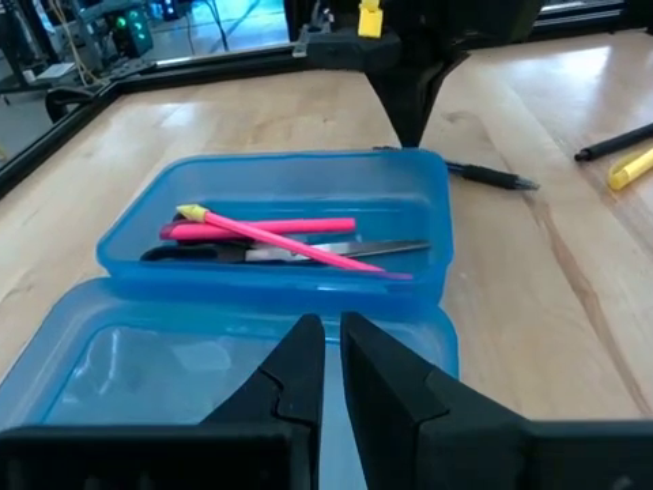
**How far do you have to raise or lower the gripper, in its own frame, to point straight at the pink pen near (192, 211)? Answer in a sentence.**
It's 0.026 meters down.

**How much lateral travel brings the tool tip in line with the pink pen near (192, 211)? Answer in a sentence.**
It's 0.077 meters left.

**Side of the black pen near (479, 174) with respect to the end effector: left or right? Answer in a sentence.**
It's right for the black pen near (479, 174).

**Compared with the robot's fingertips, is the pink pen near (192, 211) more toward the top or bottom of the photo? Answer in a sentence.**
The pink pen near (192, 211) is closer to the top edge than the robot's fingertips.

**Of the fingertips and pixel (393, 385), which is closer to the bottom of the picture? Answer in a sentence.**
Pixel (393, 385) is closer to the bottom edge than the fingertips.

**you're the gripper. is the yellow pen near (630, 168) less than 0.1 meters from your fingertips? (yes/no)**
no

